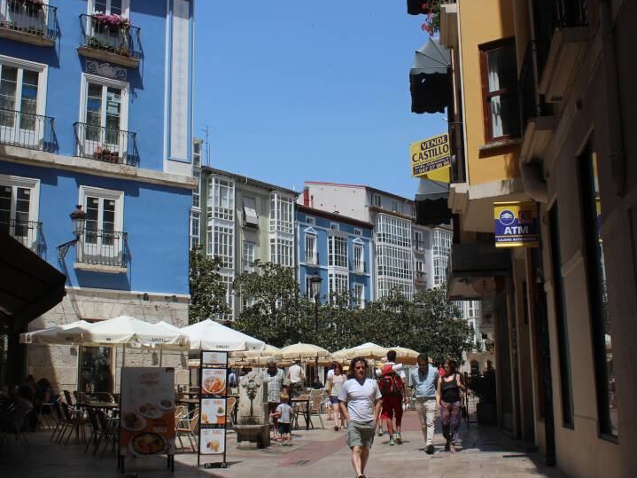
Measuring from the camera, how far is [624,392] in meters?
7.16

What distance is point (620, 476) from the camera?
298 inches

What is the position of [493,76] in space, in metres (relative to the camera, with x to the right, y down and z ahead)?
(2.91, -2.70, 13.80)

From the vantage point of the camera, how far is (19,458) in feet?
48.6

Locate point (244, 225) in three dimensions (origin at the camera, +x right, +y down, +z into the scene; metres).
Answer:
(-5.83, -1.06, 65.77)

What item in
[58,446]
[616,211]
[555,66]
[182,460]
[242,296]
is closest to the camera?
[616,211]

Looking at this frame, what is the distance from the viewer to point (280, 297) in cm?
5250

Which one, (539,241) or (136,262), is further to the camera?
(136,262)

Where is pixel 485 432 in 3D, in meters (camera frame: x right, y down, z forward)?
(4.05, 4.69, 20.28)

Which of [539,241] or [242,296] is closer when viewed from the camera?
[539,241]

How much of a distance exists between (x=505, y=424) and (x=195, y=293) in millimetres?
25579

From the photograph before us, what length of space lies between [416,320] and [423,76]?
4343cm

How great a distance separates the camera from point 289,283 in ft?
172

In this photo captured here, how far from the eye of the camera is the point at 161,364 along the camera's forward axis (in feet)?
87.8

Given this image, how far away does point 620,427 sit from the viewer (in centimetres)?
745

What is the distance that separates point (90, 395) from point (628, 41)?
19.1m

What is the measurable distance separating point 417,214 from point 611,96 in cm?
1553

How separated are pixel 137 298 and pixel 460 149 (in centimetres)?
1534

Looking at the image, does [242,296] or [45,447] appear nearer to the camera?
[45,447]

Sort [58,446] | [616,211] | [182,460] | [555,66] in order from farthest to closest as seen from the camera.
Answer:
[58,446], [182,460], [555,66], [616,211]

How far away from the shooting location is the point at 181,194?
1124 inches

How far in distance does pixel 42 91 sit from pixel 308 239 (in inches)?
1898

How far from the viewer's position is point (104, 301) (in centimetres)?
2612
